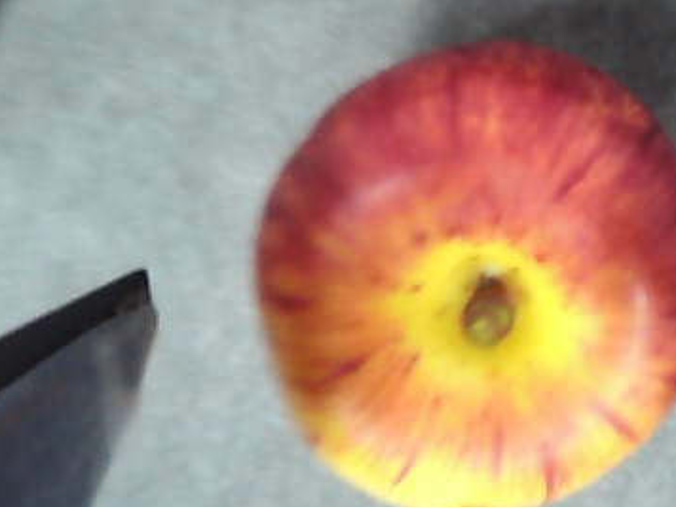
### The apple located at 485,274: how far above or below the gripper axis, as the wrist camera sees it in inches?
0.4 inches up

